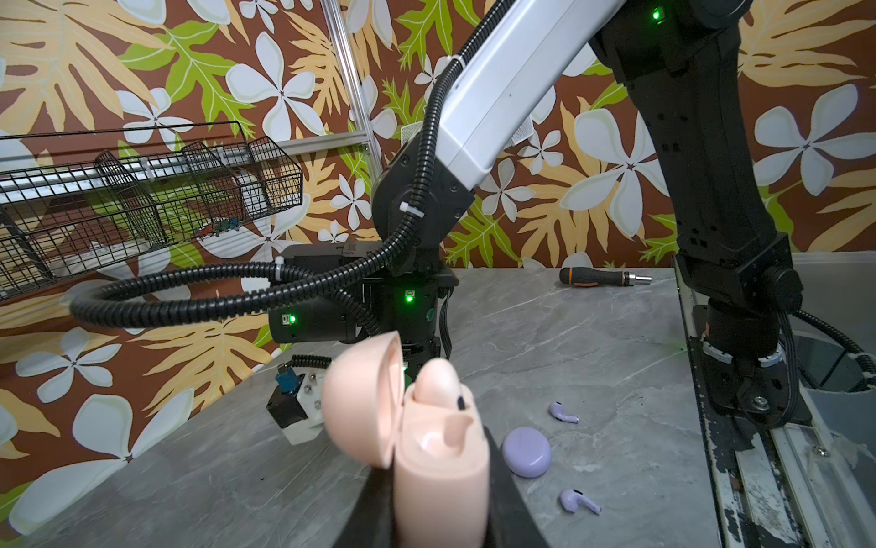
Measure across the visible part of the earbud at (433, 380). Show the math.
Real span ≈ 1.2 cm
Opposite edges: (417, 378), (461, 386)
Span in the image = √((461 - 417)² + (386 - 378)²) = 45 px
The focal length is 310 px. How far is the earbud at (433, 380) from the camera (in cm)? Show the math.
Depth = focal length · real span / span in the image = 310 · 1.2 / 45 = 8.3 cm
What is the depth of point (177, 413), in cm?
55.3
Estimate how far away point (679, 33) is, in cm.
21.6
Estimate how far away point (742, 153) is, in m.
0.261
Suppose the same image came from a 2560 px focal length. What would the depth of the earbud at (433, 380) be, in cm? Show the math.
Depth = focal length · real span / span in the image = 2560 · 1.2 / 45 = 68.3 cm
